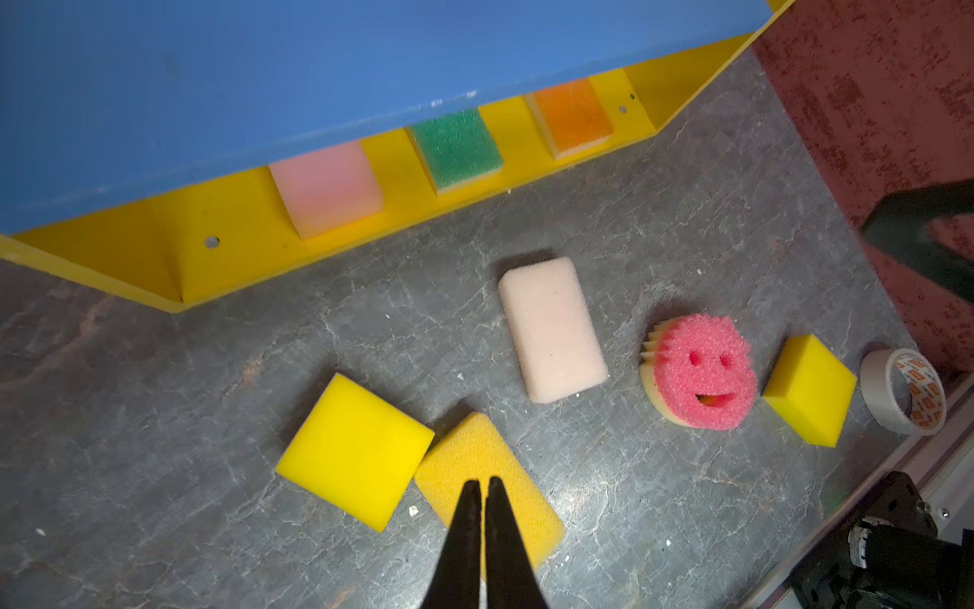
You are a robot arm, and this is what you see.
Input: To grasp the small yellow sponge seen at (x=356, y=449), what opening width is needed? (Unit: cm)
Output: 8.3 centimetres
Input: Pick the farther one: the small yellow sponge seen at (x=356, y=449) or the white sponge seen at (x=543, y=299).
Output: the white sponge
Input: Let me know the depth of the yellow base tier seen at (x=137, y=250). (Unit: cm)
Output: 22.4 centimetres
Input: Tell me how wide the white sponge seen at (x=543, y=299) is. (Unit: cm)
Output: 7.3 centimetres
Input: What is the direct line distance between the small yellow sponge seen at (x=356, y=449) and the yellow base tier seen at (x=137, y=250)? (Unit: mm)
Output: 189 millimetres
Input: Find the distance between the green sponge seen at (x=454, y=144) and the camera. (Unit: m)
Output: 0.310 metres
